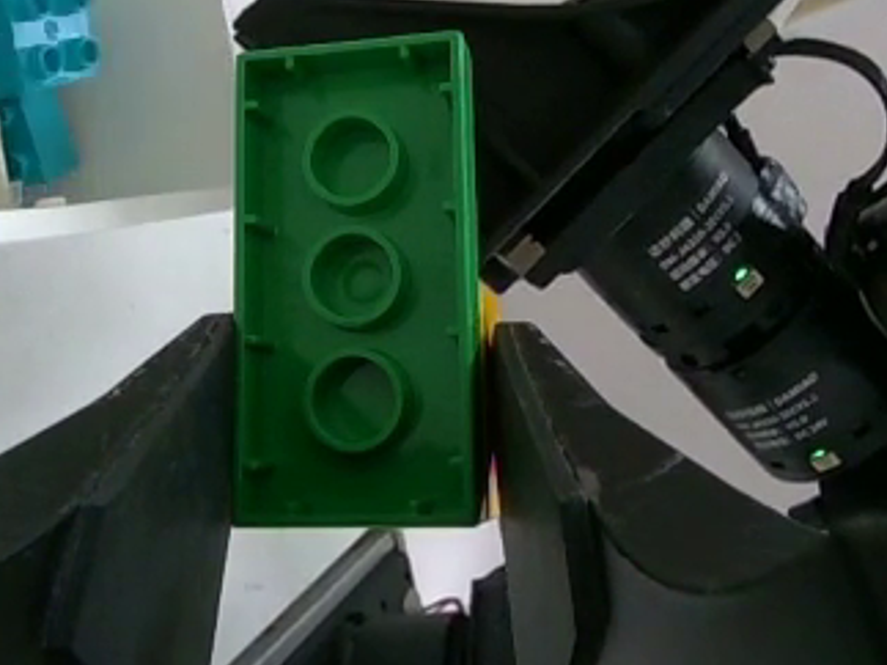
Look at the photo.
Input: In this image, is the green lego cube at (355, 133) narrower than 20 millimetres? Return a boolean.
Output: False
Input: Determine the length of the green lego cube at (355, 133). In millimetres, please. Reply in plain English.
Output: around 64 millimetres
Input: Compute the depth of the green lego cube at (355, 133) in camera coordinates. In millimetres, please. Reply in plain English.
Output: 149 millimetres from the camera.
